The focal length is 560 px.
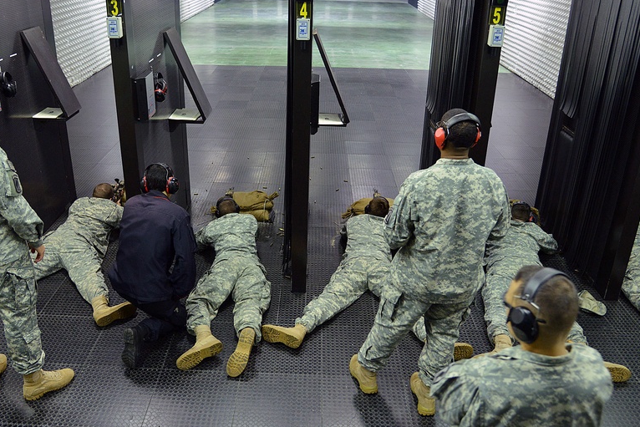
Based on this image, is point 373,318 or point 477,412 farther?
point 373,318

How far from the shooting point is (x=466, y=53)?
4628mm

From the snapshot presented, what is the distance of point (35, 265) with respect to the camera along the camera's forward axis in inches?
183

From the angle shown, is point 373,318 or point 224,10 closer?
point 373,318

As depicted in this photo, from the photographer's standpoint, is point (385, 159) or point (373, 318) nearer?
point (373, 318)

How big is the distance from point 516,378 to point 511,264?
2706mm

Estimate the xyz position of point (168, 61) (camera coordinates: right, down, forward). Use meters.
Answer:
(-1.52, -1.53, 5.49)

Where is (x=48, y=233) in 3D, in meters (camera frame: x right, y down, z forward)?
(-2.46, 0.18, 4.98)

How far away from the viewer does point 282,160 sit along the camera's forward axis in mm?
7565

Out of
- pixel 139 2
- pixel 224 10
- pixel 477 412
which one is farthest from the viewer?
pixel 224 10

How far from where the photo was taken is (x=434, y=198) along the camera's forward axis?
2938 mm

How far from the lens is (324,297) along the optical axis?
14.2ft

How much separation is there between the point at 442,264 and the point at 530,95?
9365 mm

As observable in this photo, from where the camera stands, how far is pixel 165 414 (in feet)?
11.4

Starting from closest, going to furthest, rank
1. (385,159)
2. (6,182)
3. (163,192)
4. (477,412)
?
1. (477,412)
2. (6,182)
3. (163,192)
4. (385,159)

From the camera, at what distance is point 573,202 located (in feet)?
17.0

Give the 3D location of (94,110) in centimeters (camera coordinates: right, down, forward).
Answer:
(-385, -176, 934)

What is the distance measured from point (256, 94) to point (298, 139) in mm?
6732

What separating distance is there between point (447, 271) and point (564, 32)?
30.4 ft

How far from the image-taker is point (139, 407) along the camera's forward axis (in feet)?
11.6

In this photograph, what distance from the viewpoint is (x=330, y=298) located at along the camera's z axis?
433cm

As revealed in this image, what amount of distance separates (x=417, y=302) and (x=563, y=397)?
1365mm

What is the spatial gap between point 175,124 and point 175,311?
229 cm
